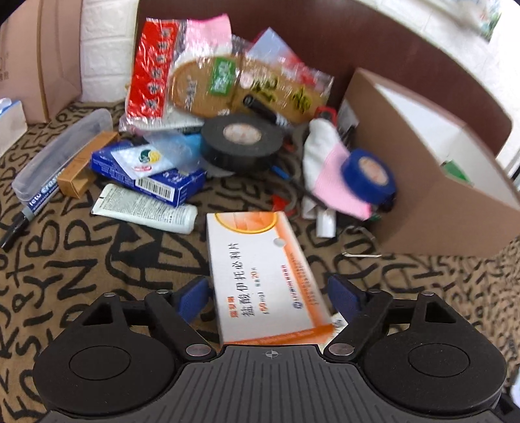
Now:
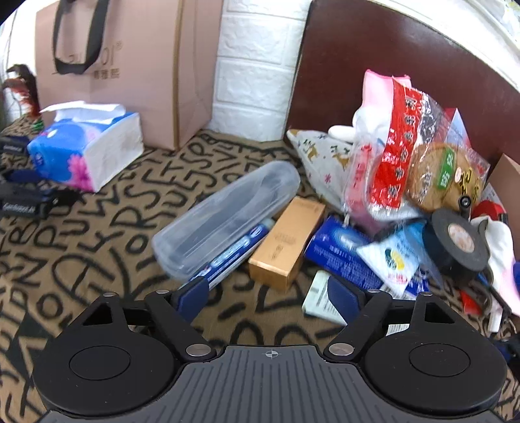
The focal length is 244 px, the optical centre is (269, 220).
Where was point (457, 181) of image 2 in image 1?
[246, 86]
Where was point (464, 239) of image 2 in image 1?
[247, 135]
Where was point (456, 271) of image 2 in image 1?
[224, 161]
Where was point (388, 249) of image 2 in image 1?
[147, 150]
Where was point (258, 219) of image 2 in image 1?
[76, 152]
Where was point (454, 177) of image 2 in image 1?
[238, 83]
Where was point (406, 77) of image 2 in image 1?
[225, 16]
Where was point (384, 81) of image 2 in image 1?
[203, 25]
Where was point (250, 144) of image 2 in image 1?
[104, 106]
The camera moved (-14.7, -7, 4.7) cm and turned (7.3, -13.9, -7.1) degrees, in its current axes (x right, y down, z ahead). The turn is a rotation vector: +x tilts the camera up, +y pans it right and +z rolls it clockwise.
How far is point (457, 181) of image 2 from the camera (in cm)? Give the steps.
Match in image 1: (246, 86)
Lens distortion: too large to triangulate
Estimated depth ~ 19.8 cm
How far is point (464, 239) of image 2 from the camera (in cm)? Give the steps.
Match in image 1: (247, 135)
Lens distortion: too large to triangulate
Estimated depth ~ 17.9 cm
